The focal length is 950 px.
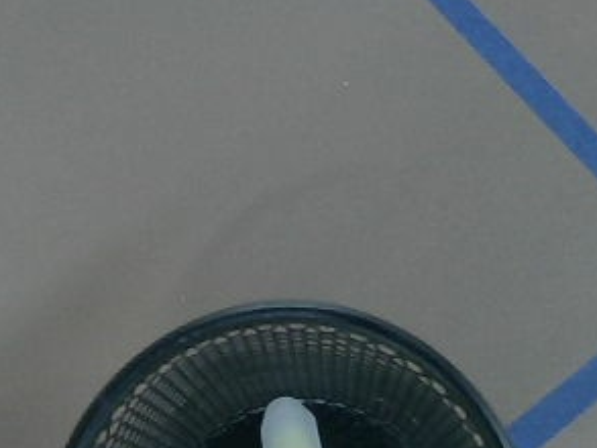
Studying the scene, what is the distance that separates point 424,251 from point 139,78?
10.7cm

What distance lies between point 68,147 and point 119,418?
0.437ft

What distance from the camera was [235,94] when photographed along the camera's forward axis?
303mm

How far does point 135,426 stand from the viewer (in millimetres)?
203

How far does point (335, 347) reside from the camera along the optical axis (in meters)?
0.206

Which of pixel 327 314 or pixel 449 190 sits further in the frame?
pixel 449 190

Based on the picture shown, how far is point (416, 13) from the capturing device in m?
0.309

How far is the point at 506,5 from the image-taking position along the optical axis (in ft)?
1.012

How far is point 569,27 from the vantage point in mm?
305

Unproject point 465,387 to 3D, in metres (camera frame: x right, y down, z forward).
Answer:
(0.031, 0.031, 0.176)

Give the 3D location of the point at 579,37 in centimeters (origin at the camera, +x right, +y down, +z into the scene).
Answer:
(8.9, -5.9, 30.4)

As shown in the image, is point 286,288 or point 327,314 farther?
point 286,288

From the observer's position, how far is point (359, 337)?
0.626ft

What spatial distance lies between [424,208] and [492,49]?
0.058m

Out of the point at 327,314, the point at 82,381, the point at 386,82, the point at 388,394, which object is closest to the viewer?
the point at 327,314

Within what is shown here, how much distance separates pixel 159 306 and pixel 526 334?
108mm

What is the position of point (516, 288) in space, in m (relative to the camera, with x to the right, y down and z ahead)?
(0.064, 0.019, 0.279)

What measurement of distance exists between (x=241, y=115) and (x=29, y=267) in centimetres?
8.1

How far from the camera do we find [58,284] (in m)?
0.286

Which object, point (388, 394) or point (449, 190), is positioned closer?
point (388, 394)

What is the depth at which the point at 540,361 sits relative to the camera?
0.272 meters

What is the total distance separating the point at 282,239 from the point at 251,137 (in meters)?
0.035

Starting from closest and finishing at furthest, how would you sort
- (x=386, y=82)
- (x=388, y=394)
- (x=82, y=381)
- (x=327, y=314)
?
(x=327, y=314) → (x=388, y=394) → (x=82, y=381) → (x=386, y=82)
